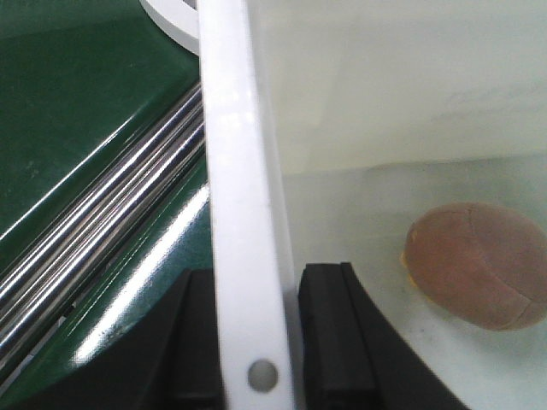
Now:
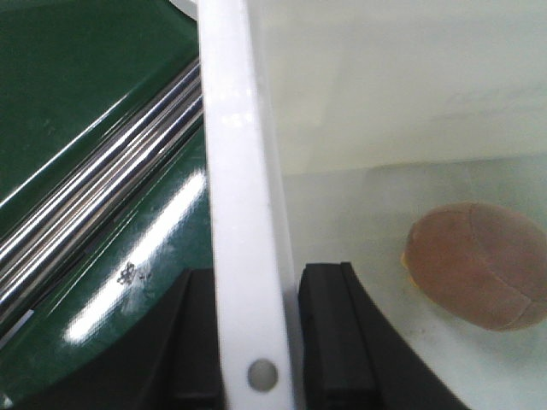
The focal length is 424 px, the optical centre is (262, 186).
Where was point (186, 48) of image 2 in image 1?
[180, 80]
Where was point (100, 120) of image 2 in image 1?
[88, 159]
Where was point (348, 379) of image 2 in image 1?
on the gripper
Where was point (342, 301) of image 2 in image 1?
on the gripper
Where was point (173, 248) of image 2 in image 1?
hidden
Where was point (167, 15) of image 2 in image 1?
[158, 44]
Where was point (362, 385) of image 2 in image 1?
on the gripper
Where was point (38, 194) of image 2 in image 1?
[19, 245]
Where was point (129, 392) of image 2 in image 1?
on the gripper
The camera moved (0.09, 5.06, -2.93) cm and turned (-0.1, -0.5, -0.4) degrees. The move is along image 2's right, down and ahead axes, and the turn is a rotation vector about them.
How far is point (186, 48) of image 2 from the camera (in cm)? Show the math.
Match in image 1: (180, 80)
Lens distortion: small
Corrected for the turn = (180, 80) rotated by (0.1, 0.5, 0.4) degrees = (185, 79)
Shift in y = 79 - 48 = 31 px
Pixels from centre = 79 - 186 = -107 px
Depth = (focal length * move down - pixels from centre * move ahead) / shift = (424 * 5.06 - (-107) * (-2.93)) / 31 = (2145.44 - 313.51) / 31 = 1831.93 / 31 = 59.1 cm
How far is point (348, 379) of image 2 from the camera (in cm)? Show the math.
Match in image 1: it moves with the camera, so can't triangulate
Depth: about 7.2 cm
